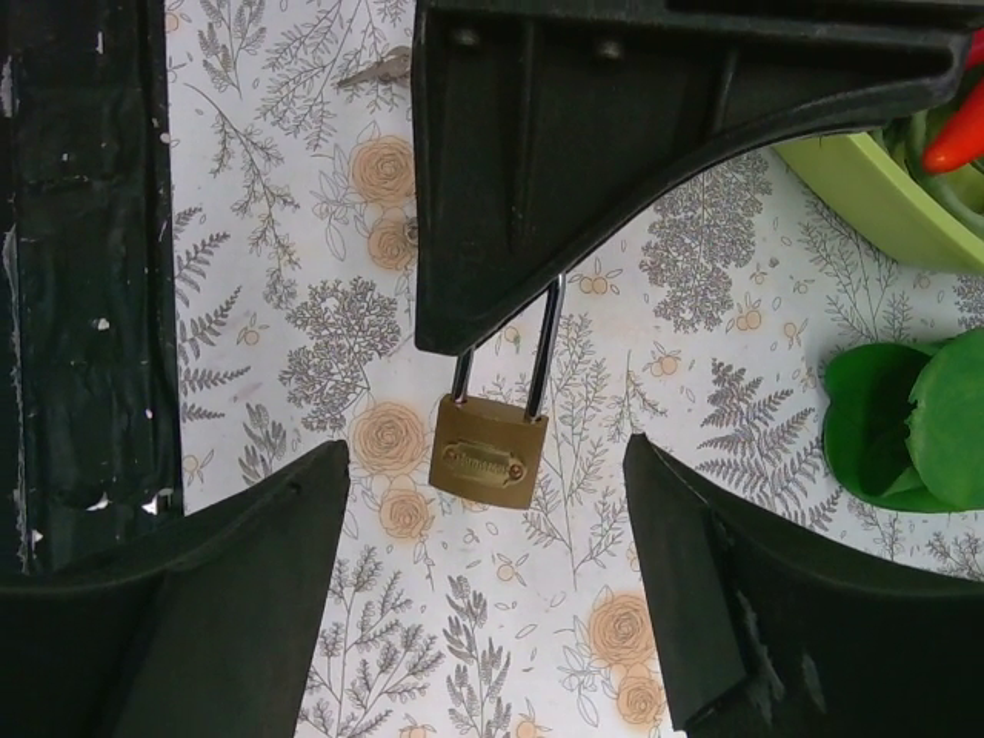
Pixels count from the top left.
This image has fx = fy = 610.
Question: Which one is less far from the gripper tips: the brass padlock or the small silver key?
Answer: The brass padlock.

